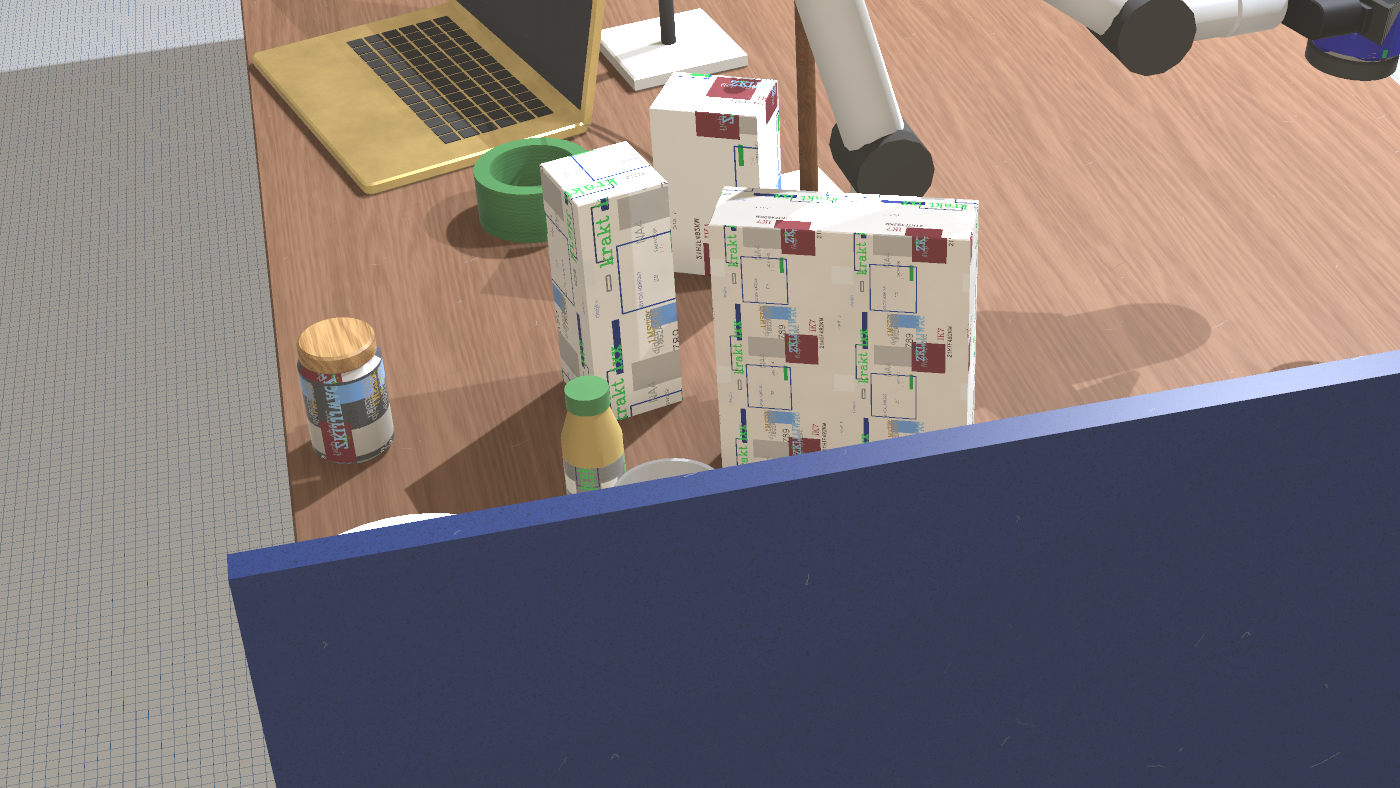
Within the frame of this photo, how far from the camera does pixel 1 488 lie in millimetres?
2765

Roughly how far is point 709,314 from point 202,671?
3.242ft

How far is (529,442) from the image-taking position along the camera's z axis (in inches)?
63.36

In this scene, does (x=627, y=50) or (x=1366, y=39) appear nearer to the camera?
(x=1366, y=39)

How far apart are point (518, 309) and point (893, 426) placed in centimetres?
40.1

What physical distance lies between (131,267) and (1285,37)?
5.955ft

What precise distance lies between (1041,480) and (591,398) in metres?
0.406

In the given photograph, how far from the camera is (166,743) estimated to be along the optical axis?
235.4cm

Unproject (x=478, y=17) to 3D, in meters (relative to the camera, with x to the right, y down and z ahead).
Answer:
(-0.226, -0.385, 2.189)

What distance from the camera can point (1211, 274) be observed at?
1752 millimetres

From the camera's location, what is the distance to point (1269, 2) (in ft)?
4.934

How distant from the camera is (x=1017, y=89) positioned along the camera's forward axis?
2.043 m

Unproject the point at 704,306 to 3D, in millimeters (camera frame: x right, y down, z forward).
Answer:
(4, -72, 1754)

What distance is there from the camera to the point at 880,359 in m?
1.469

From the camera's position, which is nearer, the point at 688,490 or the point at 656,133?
the point at 688,490

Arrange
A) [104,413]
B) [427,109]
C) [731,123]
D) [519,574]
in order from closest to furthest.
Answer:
[519,574]
[731,123]
[427,109]
[104,413]

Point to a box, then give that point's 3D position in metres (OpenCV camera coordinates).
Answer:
(711,151), at (0.009, -0.195, 1.723)

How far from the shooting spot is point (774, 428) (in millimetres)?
1522
